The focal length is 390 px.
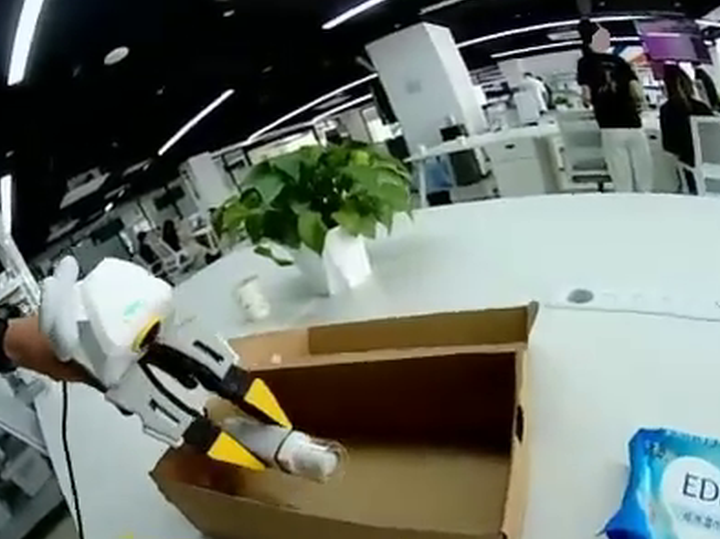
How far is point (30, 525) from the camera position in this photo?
1.18 m

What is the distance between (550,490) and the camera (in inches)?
9.18

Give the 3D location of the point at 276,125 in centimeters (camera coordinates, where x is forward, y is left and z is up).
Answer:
(605.0, 125.9, 246.1)

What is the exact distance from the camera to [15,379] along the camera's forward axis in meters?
1.48

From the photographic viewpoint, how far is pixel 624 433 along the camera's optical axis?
252mm

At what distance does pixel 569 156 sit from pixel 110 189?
239.82 inches

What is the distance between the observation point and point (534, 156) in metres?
2.84

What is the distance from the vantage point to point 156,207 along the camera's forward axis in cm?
564.7

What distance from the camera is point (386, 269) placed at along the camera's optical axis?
0.81 meters

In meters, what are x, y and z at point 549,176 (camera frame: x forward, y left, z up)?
(2.978, -1.609, 0.871)

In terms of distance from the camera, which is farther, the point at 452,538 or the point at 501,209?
the point at 501,209

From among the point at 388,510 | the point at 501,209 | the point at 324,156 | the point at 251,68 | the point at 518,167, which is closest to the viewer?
the point at 388,510

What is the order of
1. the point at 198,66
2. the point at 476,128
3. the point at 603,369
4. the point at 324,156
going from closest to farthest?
the point at 603,369, the point at 324,156, the point at 198,66, the point at 476,128

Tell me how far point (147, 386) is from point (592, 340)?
44.2 cm

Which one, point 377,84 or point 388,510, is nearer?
point 388,510

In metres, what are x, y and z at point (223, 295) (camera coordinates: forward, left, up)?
(1.119, 0.409, -0.069)

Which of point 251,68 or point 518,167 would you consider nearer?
point 518,167

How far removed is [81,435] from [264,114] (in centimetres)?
622.3

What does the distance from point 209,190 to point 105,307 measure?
626.1 cm

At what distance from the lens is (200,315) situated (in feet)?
3.35

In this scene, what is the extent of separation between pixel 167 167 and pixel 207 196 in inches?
34.54

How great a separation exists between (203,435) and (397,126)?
610.0cm

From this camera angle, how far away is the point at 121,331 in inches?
7.38
